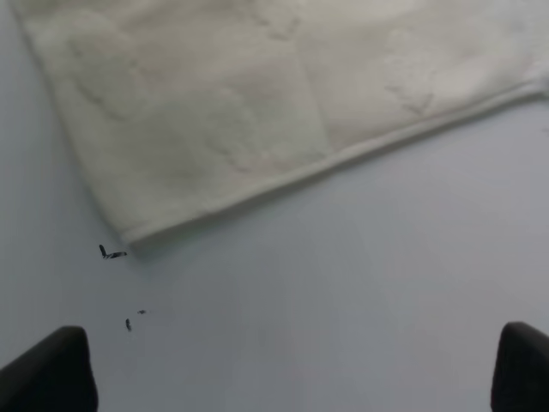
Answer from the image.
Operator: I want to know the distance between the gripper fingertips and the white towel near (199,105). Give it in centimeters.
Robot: Distance is 14.7 cm.
